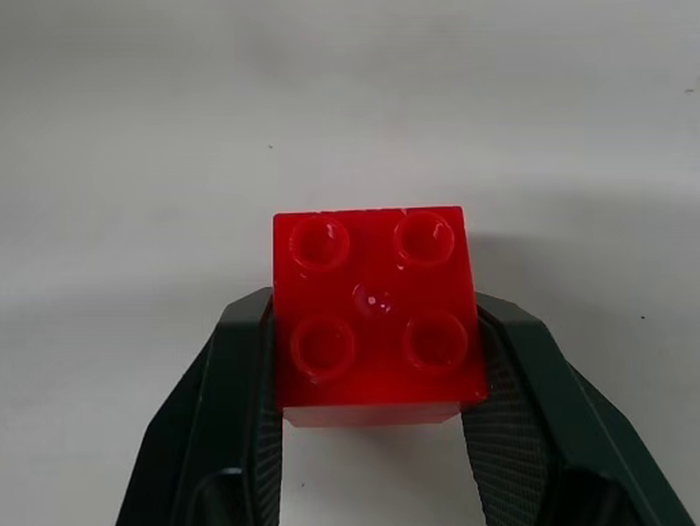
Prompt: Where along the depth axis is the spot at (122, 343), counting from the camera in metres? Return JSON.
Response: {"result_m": 0.111}

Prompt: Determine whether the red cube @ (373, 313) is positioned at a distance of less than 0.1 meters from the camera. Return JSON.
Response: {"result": true}

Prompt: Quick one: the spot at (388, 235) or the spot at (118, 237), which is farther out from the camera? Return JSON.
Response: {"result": "spot at (118, 237)"}

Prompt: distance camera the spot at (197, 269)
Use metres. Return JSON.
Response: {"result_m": 0.115}

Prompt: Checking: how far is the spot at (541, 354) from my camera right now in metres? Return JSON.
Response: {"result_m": 0.072}

